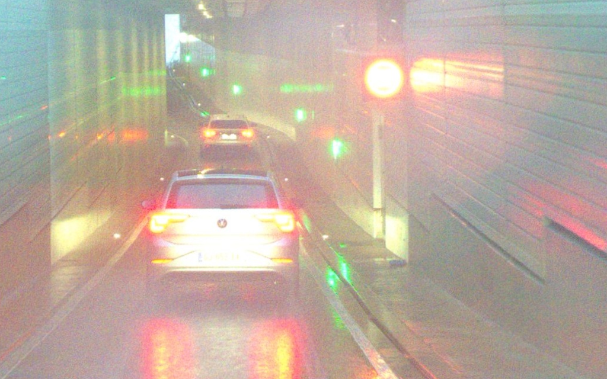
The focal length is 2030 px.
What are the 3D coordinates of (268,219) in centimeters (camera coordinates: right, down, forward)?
(-37, 31, 2135)

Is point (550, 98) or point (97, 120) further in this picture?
point (97, 120)

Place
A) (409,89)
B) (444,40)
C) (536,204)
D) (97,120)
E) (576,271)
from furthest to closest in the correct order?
(97,120) → (409,89) → (444,40) → (536,204) → (576,271)

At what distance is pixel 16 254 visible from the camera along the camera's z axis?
2127 centimetres

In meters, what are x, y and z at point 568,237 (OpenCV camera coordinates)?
(2.05, 0.37, 15.75)

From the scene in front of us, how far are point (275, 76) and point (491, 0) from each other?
2705mm

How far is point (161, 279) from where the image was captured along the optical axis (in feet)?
69.6

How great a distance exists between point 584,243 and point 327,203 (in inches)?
256

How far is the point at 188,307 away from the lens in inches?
837

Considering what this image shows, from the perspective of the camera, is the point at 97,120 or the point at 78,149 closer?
the point at 78,149

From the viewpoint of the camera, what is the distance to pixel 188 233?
836 inches

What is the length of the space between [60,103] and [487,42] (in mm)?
8319

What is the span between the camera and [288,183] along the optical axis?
840 inches

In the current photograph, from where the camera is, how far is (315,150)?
70.1ft

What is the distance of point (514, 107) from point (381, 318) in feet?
13.0

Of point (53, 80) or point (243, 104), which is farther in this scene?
point (53, 80)

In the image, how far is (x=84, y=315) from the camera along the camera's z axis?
2094cm

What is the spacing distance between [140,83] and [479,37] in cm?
2583

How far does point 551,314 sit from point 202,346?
5.65m

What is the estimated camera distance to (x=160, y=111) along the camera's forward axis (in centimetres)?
2119

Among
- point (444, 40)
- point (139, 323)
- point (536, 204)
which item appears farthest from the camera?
point (444, 40)

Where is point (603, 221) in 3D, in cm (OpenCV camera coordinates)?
(204, 22, 1384)

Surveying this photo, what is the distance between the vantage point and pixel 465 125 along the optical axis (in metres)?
22.4
